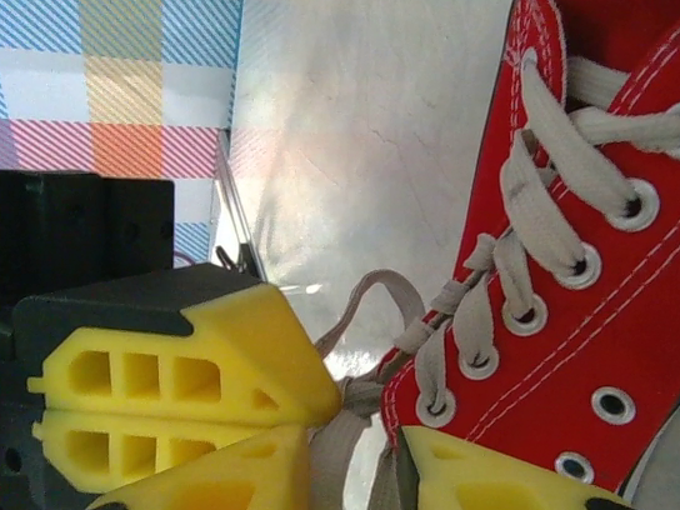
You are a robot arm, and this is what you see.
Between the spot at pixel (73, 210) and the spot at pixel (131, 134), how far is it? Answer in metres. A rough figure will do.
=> ~0.58 metres
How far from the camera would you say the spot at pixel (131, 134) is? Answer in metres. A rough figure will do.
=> ~0.66 metres
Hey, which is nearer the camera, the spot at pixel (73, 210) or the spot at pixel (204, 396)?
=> the spot at pixel (204, 396)
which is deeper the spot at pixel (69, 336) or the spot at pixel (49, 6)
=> the spot at pixel (49, 6)
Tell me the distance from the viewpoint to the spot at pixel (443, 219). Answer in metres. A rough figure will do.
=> ~0.21 metres
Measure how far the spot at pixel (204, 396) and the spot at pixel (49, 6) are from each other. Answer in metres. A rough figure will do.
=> ~0.59 metres
